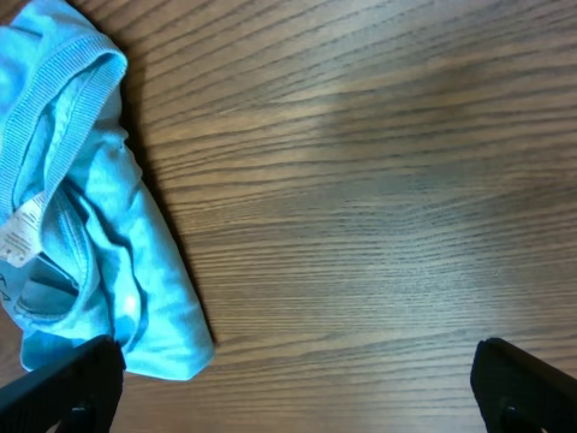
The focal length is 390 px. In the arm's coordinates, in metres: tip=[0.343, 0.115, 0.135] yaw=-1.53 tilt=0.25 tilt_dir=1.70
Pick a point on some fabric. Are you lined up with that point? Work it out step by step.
Fabric: at (21, 136)
Going straight down, the gripper lands at: (362, 170)
Gap right in the picture ≈ -0.172 m
Gap up in the picture ≈ 0.021 m
Picture right, in the arm's axes = (cos(yaw), sin(yaw)) = (cos(-1.53), sin(-1.53)) = (0.041, -0.999)
Picture up, in the arm's axes = (-sin(yaw), cos(yaw)) = (0.999, 0.041)
Move = gap right × picture right + gap up × picture up = -0.172 × (0.041, -0.999) + 0.021 × (0.999, 0.041) = (0.014, 0.173) m
Goal = tip + move = (0.343, 0.115) + (0.014, 0.173) = (0.357, 0.288) m
Distance to move = √(0.014² + 0.173²) = 0.174 m
Lined up (within 0.02 m)? 0.174 ≥ 0.02, so no
